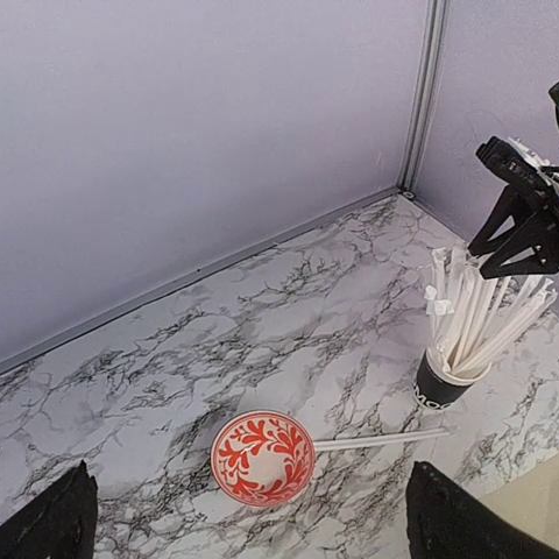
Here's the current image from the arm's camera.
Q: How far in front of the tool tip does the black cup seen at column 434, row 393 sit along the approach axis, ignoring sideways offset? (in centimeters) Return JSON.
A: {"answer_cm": 28.7}
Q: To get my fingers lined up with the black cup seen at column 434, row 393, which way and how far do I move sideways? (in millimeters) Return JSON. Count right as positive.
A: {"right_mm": 234}
